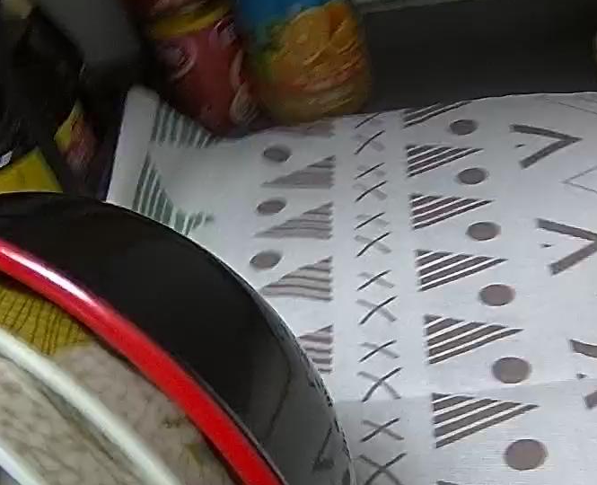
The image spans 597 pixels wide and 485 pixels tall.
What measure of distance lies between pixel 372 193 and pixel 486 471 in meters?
0.193

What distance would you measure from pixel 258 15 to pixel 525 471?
12.22 inches

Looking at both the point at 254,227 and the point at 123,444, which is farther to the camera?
the point at 254,227

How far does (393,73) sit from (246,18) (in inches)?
4.74

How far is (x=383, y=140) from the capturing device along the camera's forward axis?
0.435 meters

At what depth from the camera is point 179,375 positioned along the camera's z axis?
9.0cm

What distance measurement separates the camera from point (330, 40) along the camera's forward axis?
42.6 cm

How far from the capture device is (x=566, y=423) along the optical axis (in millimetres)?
268

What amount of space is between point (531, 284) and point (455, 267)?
0.041m

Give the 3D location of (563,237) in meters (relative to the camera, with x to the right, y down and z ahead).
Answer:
(0.143, -0.006, 0.345)

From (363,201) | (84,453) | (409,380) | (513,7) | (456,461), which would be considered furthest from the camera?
(513,7)

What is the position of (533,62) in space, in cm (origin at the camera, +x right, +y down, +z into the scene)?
(17.0, -13.6, 45.8)

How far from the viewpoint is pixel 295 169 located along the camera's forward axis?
43.7 centimetres

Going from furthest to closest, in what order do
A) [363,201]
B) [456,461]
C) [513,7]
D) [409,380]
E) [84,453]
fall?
[513,7]
[363,201]
[409,380]
[456,461]
[84,453]

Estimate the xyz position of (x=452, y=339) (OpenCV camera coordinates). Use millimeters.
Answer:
(74, 45, 316)

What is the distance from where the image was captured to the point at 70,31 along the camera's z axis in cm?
46.8

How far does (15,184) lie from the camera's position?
0.349 metres

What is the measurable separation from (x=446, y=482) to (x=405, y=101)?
0.914ft

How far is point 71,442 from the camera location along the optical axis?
0.262 feet

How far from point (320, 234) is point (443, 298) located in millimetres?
87

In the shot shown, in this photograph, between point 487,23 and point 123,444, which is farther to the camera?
point 487,23

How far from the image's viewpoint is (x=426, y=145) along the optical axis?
42.3cm

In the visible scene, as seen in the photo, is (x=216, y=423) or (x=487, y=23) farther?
(x=487, y=23)
